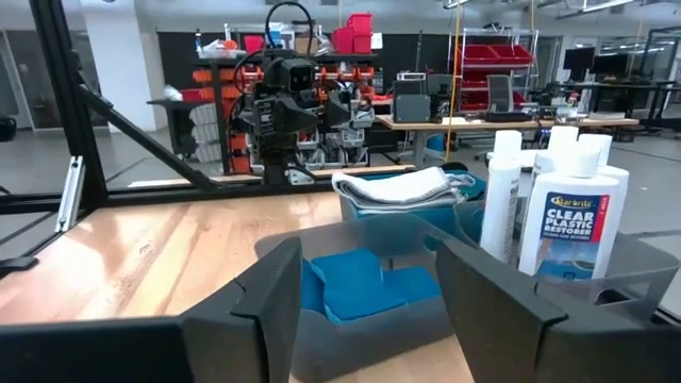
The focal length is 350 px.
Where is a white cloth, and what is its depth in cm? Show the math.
Location: (421, 189)
Edge pixels: (339, 194), (457, 187)
Span in the image = sqrt((457 - 339)^2 + (194 - 187)^2) = 118 px
Physical span: about 17.8 cm
Distance = focal length * physical span / span in the image = 350 * 17.8 / 118 = 52.8 cm
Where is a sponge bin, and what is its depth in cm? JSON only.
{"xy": [336, 349], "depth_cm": 27.6}
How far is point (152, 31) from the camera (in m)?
4.27
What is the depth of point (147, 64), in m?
4.35
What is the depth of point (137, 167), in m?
3.64
